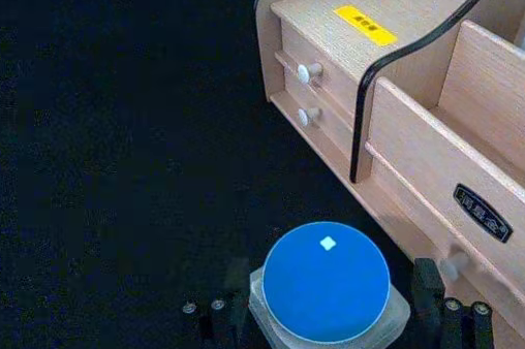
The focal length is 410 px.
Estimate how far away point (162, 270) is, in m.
0.231
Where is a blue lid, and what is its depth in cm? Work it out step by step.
Location: (326, 277)
Edge pixels: (263, 282), (390, 282)
Apparent span = 390 - 263 = 127 px
Physical span ~ 5.2 cm
Distance from the camera = focal length * physical span / apparent span = 410 * 5.2 / 127 = 16.8 cm
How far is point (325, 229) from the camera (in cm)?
18.4
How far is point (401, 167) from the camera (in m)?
0.218
